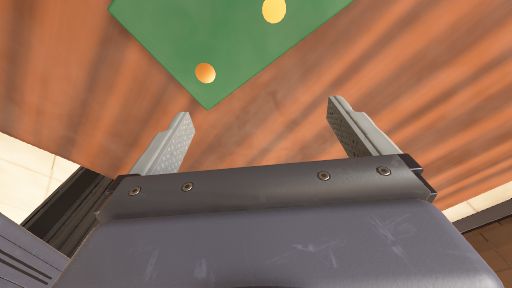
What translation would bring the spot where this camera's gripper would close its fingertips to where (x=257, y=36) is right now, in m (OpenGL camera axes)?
(0.000, 0.073, -0.015)

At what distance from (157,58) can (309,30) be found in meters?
0.143

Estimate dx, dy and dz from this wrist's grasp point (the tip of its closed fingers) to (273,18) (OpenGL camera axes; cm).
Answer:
(1.3, 8.3, -0.6)

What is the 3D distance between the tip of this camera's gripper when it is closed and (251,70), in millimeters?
59

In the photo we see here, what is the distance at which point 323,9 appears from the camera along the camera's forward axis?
16.5cm

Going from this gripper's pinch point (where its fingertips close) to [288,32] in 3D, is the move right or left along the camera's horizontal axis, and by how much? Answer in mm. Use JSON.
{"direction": "right", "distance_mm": 27}

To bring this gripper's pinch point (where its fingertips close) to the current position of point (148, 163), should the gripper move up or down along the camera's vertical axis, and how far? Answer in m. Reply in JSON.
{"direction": "down", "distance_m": 0.035}

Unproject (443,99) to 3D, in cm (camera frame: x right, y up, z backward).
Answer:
(20.8, 4.9, -21.8)

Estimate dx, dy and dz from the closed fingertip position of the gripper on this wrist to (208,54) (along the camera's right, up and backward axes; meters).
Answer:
(-0.047, 0.061, -0.024)

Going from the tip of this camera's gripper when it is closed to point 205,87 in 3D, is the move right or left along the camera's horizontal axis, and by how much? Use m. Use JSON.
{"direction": "left", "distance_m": 0.054}

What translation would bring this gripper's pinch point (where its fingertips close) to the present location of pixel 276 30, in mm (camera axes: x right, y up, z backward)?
(16, 76, -12)

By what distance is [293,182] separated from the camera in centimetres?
7.0

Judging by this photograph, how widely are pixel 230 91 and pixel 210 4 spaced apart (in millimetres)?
76

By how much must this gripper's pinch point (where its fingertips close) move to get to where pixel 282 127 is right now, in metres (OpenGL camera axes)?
(0.031, -0.004, -0.079)

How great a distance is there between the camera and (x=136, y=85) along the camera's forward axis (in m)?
0.210

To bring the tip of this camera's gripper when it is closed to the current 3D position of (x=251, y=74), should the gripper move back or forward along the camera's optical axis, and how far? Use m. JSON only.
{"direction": "forward", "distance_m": 0.035}

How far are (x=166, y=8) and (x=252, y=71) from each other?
0.088 meters

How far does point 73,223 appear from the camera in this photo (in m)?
0.535

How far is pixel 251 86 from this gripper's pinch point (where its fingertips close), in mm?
61

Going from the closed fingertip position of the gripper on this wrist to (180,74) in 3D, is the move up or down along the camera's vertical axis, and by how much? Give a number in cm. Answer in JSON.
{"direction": "up", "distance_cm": 4.6}
